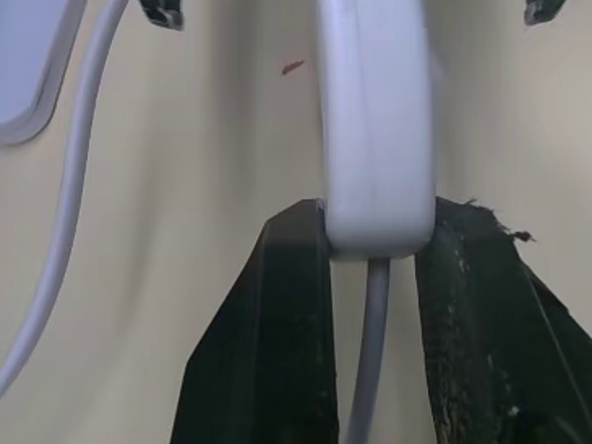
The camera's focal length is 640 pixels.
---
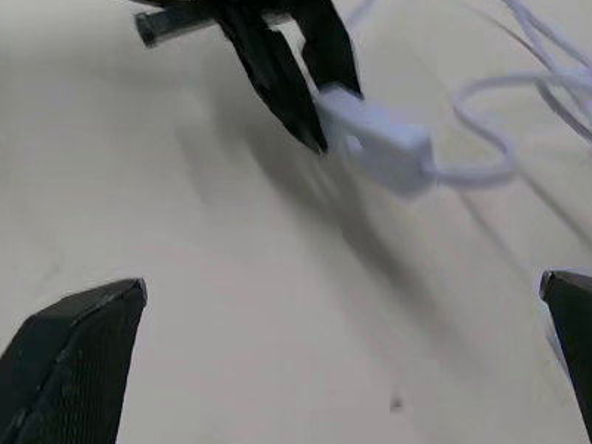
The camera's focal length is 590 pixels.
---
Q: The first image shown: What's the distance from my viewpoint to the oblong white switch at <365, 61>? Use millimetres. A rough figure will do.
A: 77 millimetres
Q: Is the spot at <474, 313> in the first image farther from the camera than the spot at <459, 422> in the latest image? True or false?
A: false
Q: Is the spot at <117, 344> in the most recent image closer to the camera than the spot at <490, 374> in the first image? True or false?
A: false
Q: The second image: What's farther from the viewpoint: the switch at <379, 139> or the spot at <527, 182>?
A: the spot at <527, 182>
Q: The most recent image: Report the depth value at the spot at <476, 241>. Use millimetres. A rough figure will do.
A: 272 millimetres
